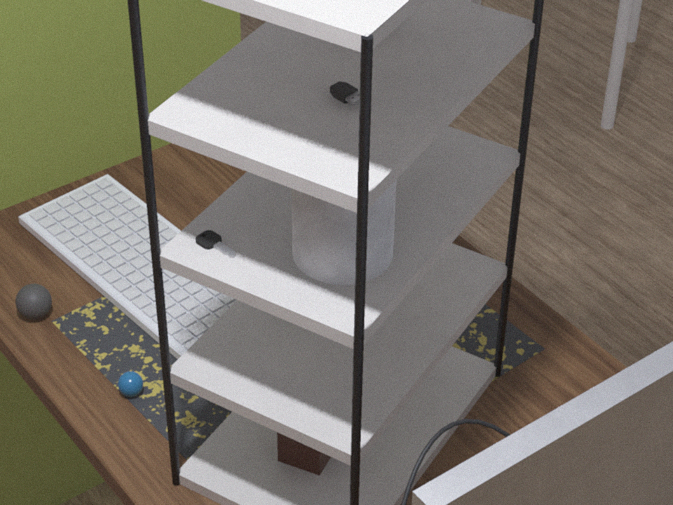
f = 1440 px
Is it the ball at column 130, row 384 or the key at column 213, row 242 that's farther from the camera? ball
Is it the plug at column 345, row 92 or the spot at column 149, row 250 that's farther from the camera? spot at column 149, row 250
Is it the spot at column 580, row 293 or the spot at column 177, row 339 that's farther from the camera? spot at column 580, row 293
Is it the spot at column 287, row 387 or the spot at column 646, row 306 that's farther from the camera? spot at column 646, row 306
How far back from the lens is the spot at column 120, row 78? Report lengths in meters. 1.92
